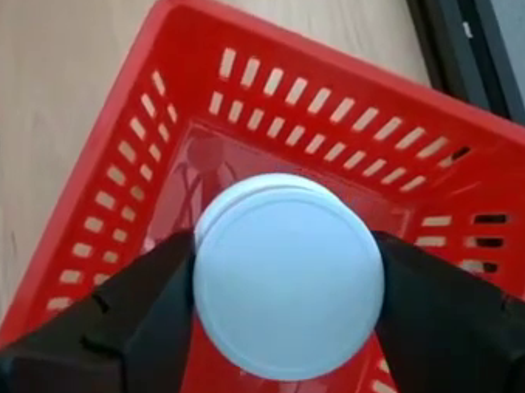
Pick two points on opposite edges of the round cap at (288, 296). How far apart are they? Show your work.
Real size ≈ 3.4 cm
Edge pixels: (288, 181), (288, 379)
Size in the image = 379 - 181 = 198 px
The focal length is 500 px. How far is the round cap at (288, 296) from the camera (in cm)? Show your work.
Depth = focal length * real size / size in the image = 500 * 3.4 / 198 = 8.6 cm
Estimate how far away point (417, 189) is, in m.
0.163
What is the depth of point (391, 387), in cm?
15.5
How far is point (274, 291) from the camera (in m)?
0.087
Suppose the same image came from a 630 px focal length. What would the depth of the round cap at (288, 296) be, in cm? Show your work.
Depth = focal length * real size / size in the image = 630 * 3.4 / 198 = 10.8 cm
